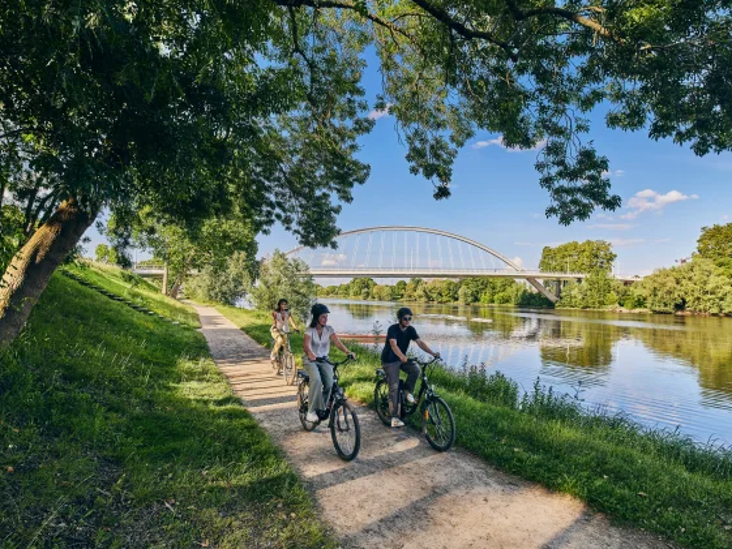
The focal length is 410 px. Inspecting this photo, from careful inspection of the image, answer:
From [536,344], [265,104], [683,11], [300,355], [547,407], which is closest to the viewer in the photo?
[683,11]

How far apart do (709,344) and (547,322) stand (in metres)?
18.2

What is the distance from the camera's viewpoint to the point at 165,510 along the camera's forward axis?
321cm

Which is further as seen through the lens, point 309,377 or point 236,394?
point 236,394

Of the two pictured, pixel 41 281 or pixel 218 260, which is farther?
pixel 218 260

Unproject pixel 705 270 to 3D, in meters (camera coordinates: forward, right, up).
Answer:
(54.37, 43.42, 0.45)

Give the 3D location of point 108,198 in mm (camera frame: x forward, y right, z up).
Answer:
(3416, -2182, 638)

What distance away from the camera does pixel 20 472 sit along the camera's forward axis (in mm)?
3135

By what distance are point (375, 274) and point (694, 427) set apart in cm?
5282

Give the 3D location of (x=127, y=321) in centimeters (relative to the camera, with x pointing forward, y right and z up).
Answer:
(1121, -666, -131)

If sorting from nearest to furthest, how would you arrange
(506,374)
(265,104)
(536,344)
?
(265,104) < (506,374) < (536,344)

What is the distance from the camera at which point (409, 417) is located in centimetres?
600

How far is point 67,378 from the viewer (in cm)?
559

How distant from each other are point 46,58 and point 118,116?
0.83 m

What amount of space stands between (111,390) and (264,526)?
12.7 feet

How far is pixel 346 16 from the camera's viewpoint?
912cm

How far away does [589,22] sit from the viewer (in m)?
5.18

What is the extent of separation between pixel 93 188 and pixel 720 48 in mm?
6165

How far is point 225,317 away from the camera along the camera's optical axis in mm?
24259

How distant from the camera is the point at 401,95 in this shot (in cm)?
935

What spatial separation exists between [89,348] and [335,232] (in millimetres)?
7134

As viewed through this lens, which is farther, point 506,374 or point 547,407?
point 506,374

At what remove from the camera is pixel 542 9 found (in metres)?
5.28
